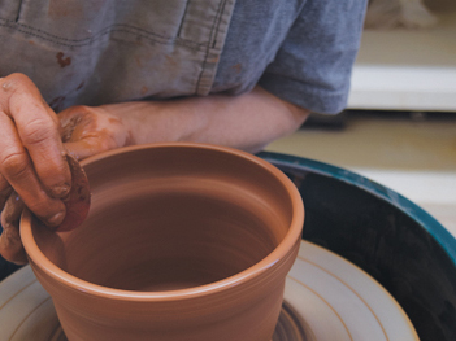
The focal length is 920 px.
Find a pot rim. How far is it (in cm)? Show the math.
Pixel: (178, 293)
Edge pixels: (30, 262), (303, 215)
Size in the image = √((303 - 30)² + (262 - 215)²) = 277 px
Actual size ≈ 17.4 cm
Distance from the camera = focal length · actual size / size in the image = 920 · 17.4 / 277 = 57.8 cm
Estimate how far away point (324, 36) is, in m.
0.765
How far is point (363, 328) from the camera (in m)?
0.692
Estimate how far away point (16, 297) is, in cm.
73.4
